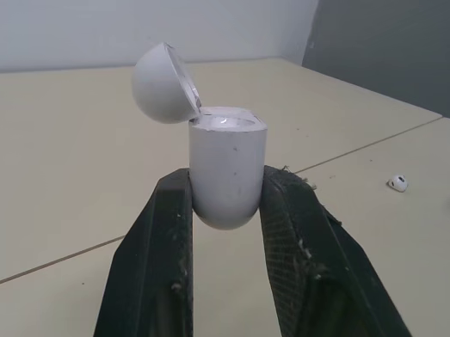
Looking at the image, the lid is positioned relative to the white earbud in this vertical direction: up.
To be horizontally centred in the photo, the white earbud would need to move left.
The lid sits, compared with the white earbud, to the left in the photo.
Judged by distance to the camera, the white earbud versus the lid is farther.
